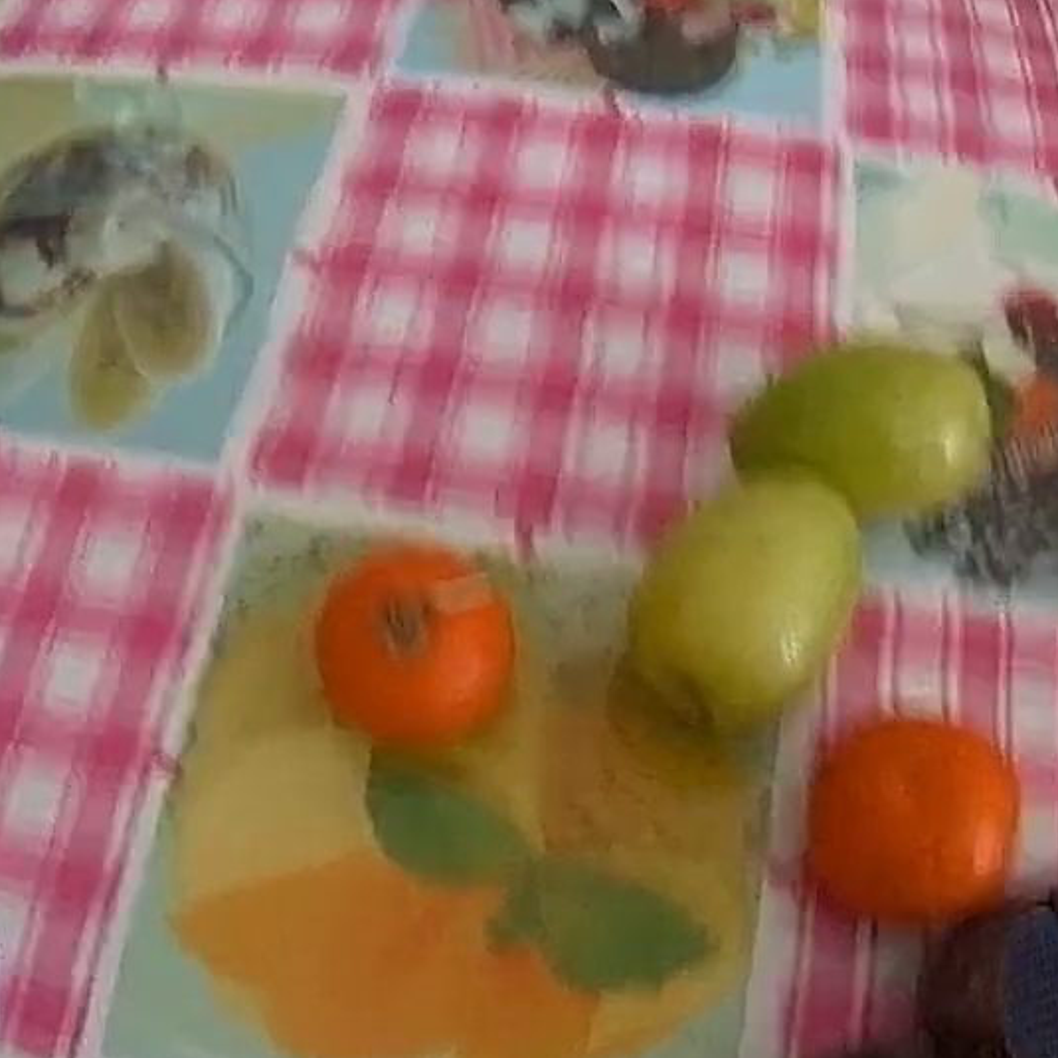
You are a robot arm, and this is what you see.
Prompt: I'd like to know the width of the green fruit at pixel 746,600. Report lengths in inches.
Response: 1.4 in

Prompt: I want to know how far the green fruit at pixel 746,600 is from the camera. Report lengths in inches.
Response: 7.9 in

